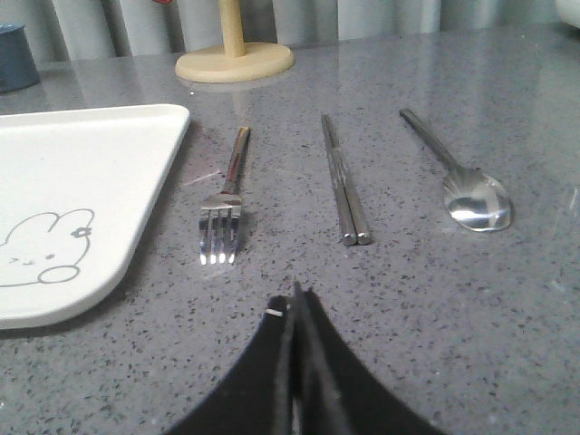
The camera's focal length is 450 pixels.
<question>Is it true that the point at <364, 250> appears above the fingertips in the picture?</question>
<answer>Yes</answer>
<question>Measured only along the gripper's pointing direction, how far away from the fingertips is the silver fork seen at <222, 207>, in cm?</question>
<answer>13.1 cm</answer>
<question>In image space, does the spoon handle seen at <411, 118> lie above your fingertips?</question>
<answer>Yes</answer>
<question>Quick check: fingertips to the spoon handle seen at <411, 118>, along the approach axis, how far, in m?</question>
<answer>0.281 m</answer>
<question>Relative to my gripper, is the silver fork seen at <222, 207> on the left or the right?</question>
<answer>Left</answer>
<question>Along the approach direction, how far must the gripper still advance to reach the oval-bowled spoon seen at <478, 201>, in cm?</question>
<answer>14.6 cm</answer>
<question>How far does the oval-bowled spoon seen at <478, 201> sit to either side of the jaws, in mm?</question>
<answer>Right: 106 mm</answer>
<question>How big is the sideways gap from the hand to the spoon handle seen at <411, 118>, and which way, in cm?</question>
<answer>Right: 9.9 cm</answer>
